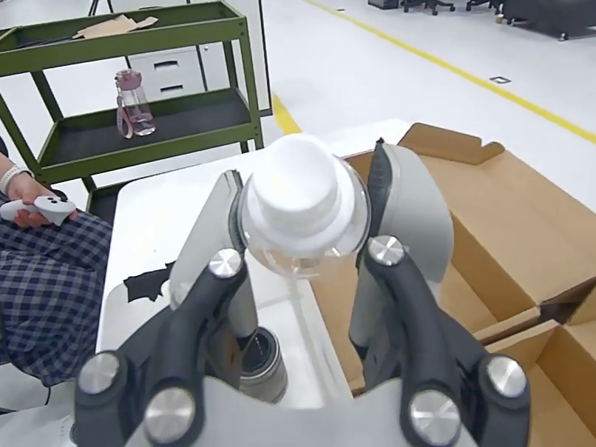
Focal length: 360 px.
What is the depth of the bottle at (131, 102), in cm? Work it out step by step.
Physical span ≈ 21.6 cm
Edges: (125, 69), (138, 135)
Span in the image = √((138 - 125)² + (135 - 69)²) = 67 px
Distance from the camera = focal length × physical span / span in the image = 360 × 21.6 / 67 = 116.1 cm
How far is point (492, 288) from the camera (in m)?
0.396
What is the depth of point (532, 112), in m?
2.044
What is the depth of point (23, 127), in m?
2.138
